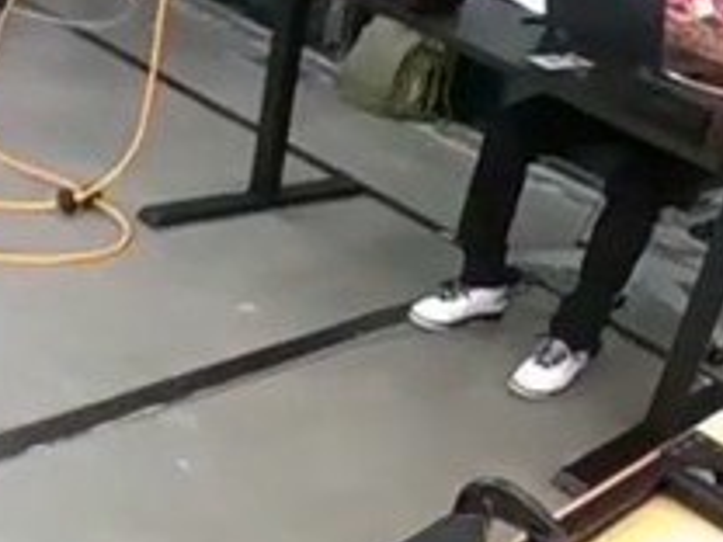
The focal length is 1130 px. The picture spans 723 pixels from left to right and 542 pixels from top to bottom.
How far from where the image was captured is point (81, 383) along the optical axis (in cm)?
244.1

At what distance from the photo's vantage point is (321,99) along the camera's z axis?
4409 mm

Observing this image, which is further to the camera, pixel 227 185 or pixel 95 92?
pixel 95 92

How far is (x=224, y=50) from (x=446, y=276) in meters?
1.801

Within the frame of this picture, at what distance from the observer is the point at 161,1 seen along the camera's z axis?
4796 mm

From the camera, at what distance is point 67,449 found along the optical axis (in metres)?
2.232

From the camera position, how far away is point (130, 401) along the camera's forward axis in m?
2.414

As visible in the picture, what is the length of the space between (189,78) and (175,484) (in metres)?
2.332

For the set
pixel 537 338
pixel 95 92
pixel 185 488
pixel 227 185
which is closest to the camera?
pixel 185 488

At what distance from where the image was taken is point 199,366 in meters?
2.572

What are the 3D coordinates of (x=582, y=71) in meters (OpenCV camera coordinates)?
(0.444, -0.399, 2.248)

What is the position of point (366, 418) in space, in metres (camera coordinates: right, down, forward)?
(0.021, 0.323, 2.496)

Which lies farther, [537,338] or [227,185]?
[227,185]

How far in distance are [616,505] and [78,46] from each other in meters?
3.798

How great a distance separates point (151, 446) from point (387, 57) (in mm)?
2368

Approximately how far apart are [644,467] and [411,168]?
123.46 inches

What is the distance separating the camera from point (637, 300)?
3260 millimetres

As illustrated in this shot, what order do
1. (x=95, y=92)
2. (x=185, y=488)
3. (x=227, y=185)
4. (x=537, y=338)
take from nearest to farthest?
(x=185, y=488)
(x=537, y=338)
(x=227, y=185)
(x=95, y=92)

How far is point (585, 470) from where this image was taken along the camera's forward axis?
2.435 m

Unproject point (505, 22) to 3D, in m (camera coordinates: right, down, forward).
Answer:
(0.330, -0.552, 2.553)

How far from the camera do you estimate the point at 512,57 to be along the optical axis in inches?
90.07

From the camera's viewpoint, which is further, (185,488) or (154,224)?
(154,224)

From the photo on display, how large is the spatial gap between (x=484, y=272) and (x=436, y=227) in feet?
1.832
